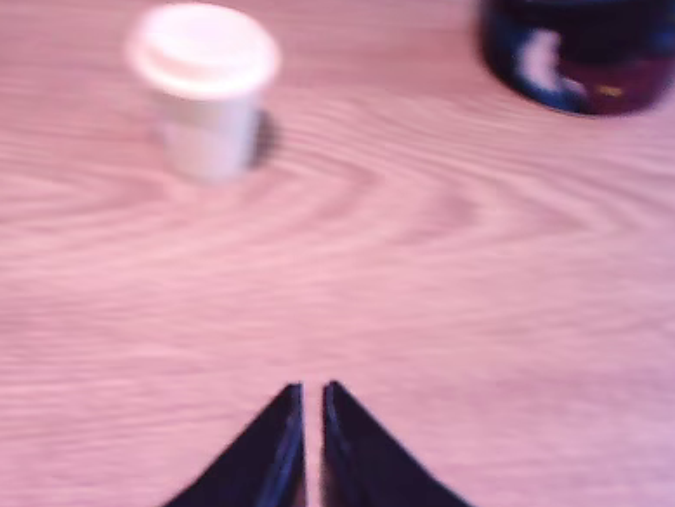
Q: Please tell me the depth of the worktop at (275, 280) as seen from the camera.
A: approximately 205 mm
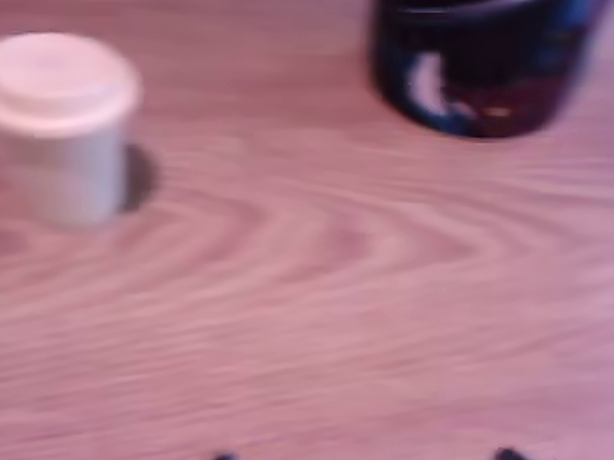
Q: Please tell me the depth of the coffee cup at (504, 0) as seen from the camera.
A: approximately 237 mm
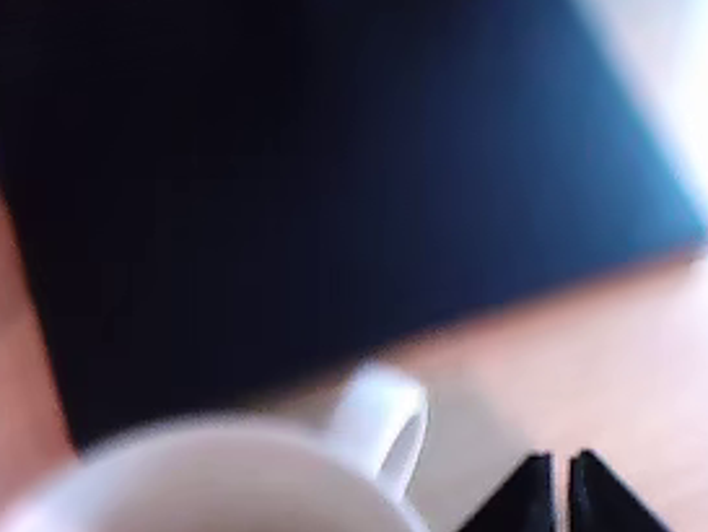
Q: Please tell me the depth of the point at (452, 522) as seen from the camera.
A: approximately 298 mm
